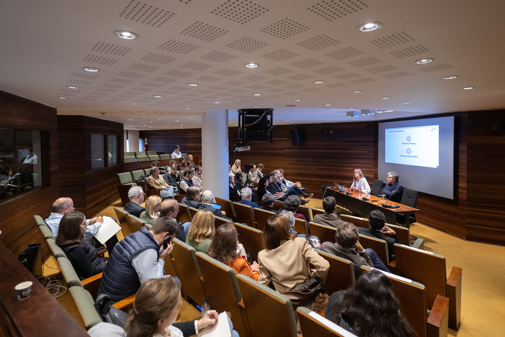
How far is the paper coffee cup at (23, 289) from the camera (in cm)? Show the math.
Opposite edges: (23, 281), (23, 299)
Real span: about 10.0 cm
Span in pixels = 299 - 281 = 18 px
Focal length: about 280 px
Depth = focal length * real span / span in pixels = 280 * 10.0 / 18 = 155.6 cm
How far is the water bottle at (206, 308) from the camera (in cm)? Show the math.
Opposite edges: (206, 298), (202, 318)
Real span: about 15.2 cm
Span in pixels = sqrt((206 - 202)^2 + (318 - 298)^2) = 20 px
Depth = focal length * real span / span in pixels = 280 * 15.2 / 20 = 212.8 cm
